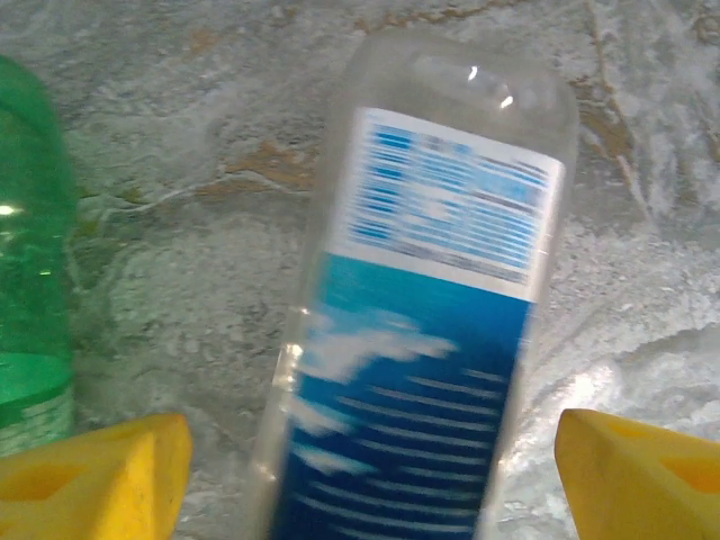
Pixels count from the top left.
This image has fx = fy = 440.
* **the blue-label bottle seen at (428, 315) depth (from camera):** 3.0 inches
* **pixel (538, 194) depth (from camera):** 3.1 inches
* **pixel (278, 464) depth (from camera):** 3.0 inches
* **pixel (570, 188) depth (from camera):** 5.4 inches
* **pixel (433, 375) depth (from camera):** 3.0 inches
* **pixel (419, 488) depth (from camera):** 3.0 inches
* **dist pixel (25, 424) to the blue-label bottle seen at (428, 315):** 3.2 inches
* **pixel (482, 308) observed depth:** 3.1 inches
